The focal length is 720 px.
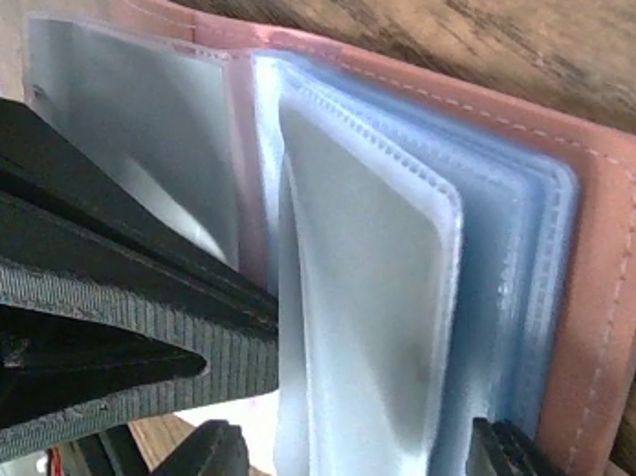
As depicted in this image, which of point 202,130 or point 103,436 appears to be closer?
point 202,130

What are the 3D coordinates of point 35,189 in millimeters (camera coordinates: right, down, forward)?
(-53, -9, 136)

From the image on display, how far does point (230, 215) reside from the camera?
0.15 m

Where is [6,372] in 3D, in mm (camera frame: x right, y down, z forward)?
(-66, 28, 154)

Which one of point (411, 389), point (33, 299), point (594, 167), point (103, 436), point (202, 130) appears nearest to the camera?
point (594, 167)

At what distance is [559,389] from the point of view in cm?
8.8

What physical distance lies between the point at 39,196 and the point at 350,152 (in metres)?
0.07

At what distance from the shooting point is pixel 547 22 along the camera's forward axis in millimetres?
82

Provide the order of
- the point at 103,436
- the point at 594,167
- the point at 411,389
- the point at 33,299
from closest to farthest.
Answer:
the point at 594,167 → the point at 411,389 → the point at 33,299 → the point at 103,436

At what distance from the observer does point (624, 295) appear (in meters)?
0.08

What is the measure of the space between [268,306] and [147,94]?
5.4 cm

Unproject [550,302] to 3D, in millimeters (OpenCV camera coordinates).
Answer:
(27, 8, 83)

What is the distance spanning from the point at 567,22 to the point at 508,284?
31 millimetres

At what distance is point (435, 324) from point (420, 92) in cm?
3.3

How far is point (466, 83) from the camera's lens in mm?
94

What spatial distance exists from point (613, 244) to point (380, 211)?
0.03m

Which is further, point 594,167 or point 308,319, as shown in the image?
point 308,319

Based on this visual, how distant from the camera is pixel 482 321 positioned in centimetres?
8.9

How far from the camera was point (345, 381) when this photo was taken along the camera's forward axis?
0.12 m

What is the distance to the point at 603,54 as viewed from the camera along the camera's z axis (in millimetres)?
77

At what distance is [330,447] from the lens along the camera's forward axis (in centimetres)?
13.1

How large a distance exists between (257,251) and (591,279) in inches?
3.16

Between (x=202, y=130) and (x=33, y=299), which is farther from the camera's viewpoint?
(x=202, y=130)
